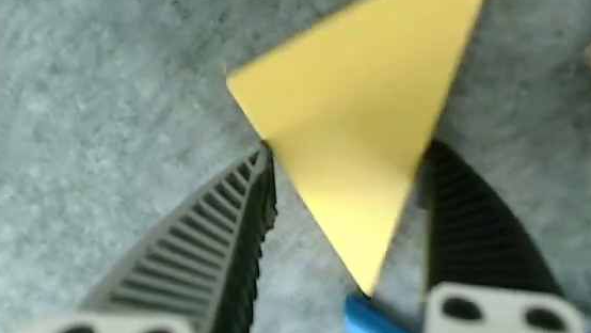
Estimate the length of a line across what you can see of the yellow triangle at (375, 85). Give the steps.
Real size ≈ 4.7 cm
Edge pixels: (278, 48), (441, 110)
Apparent size = √((441 − 278)² + (110 − 48)²) = 174 px
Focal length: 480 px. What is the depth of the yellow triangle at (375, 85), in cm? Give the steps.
Depth = focal length × real size / apparent size = 480 × 4.7 / 174 = 13.0 cm
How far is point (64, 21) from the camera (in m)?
0.14
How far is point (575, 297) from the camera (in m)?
0.15
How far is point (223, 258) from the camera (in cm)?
9.0
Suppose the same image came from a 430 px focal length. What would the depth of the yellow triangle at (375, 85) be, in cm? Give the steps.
Depth = focal length × real size / apparent size = 430 × 4.7 / 174 = 11.6 cm
